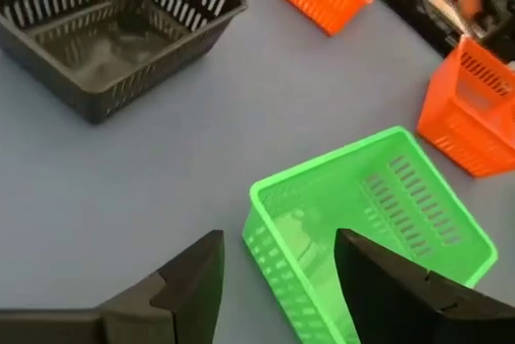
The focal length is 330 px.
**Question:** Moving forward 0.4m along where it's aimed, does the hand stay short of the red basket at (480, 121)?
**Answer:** no

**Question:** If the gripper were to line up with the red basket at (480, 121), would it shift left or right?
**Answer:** right

